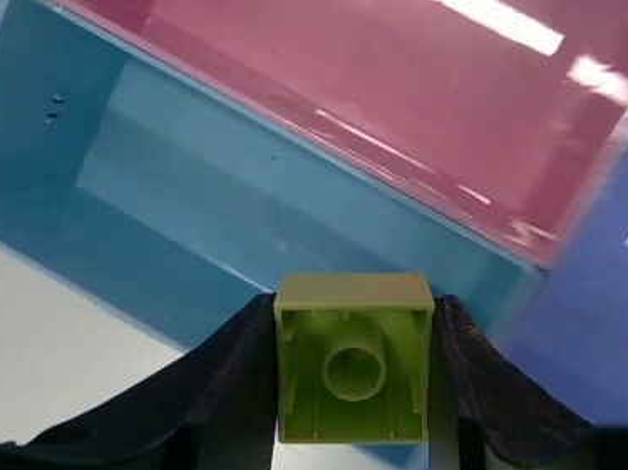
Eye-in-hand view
Query: Lateral offset direction of the pink tray seen at (458, 17) relative to the TCP: left or right?
Result: Right.
Query: Check whether the small green brick seen at (354, 332) sits less than 0.41 in away from the jaw tips.
Result: No.
Query: How far must you still advance to be level with the pink tray seen at (458, 17)? Roughly is fine.
Result: Around 5 in.
